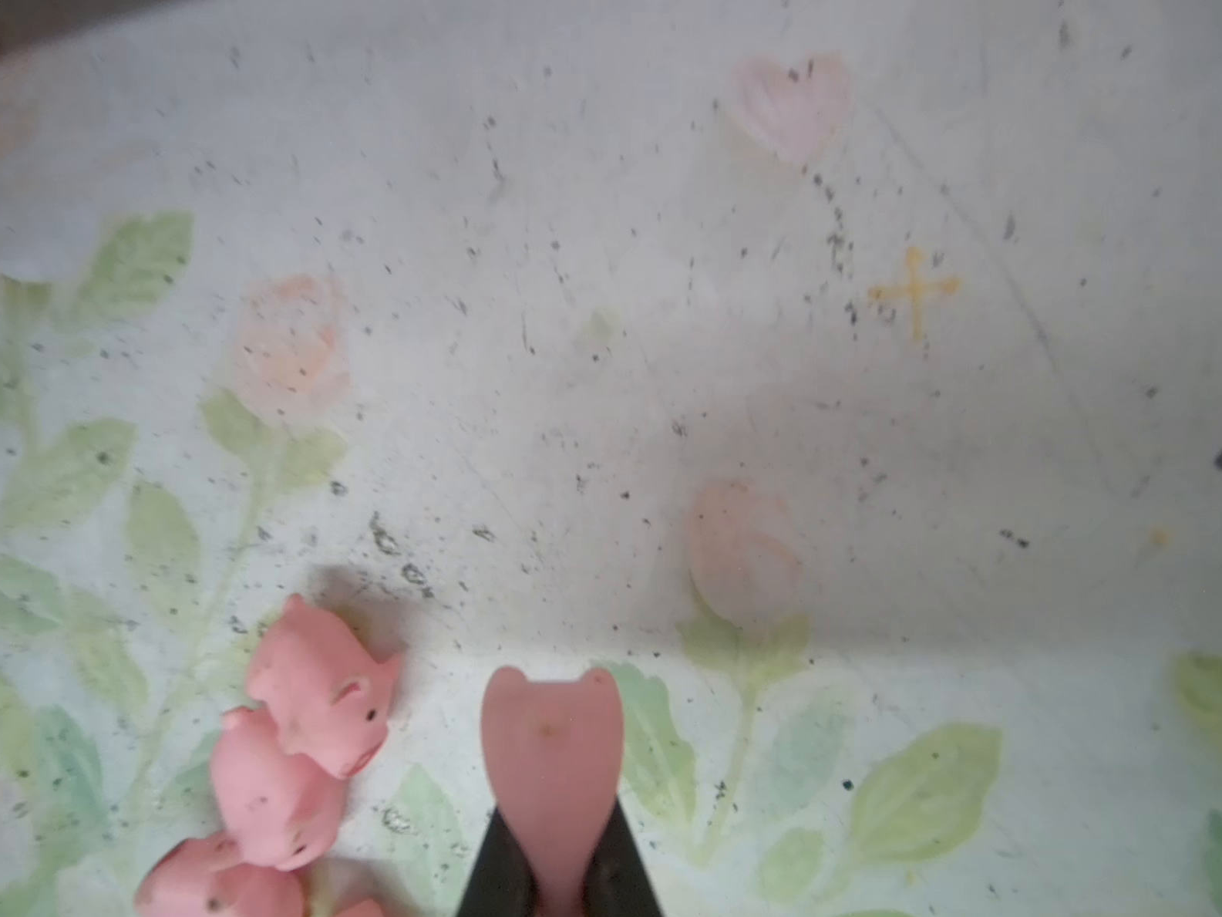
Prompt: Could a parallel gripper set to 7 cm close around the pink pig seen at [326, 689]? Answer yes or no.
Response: yes

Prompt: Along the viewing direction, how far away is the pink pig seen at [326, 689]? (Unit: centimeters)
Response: 14.2

